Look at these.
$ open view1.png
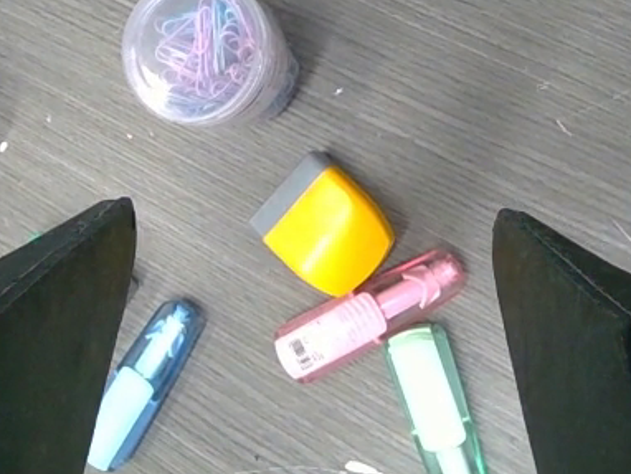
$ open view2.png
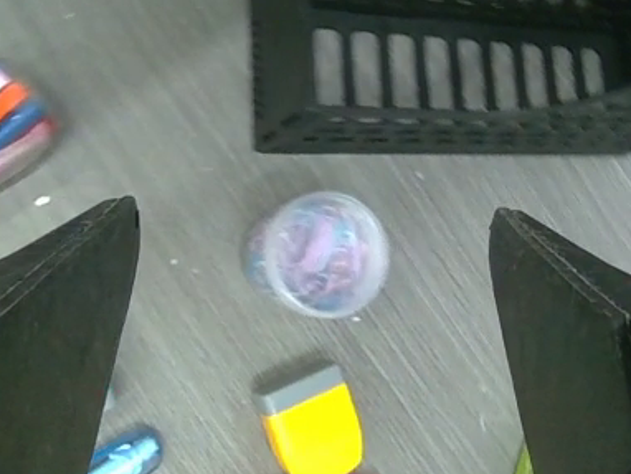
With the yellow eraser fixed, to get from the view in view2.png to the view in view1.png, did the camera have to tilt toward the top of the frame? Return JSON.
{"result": "no"}
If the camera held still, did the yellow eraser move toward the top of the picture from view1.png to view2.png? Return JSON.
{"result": "no"}
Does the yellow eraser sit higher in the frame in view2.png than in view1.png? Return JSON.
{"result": "no"}
